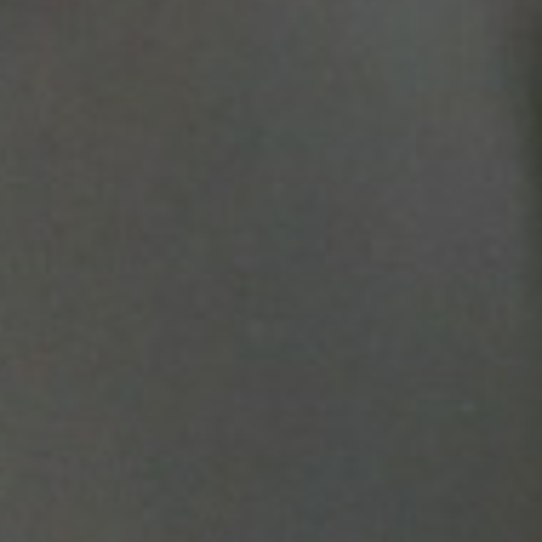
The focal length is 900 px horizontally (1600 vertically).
viewer distance to the point at [436, 191]: 184 millimeters
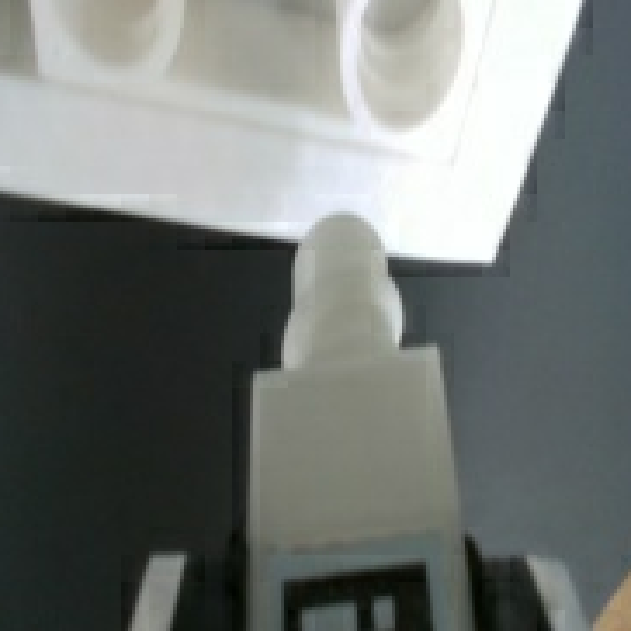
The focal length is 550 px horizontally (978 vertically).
viewer distance to the point at [504, 396]: 236 millimeters
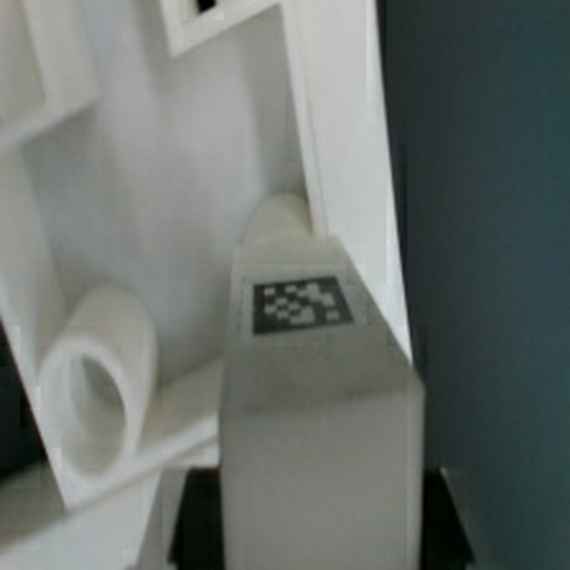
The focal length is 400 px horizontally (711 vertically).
viewer distance to the point at [451, 316]: 160 millimeters
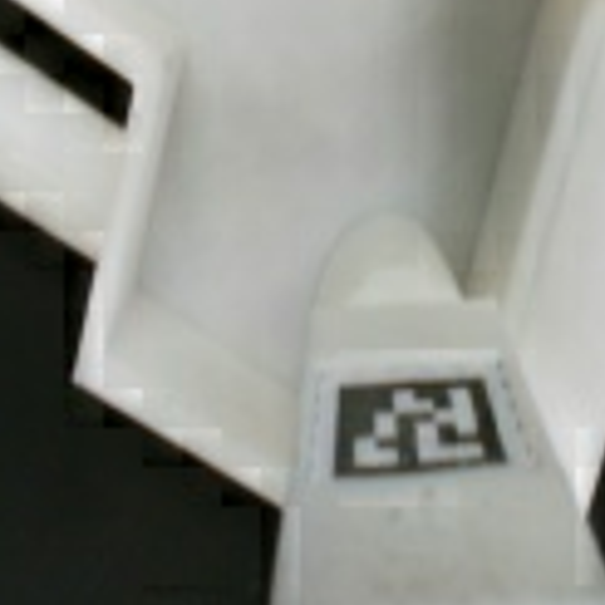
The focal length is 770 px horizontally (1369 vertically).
viewer distance to the point at [489, 218]: 155 millimeters
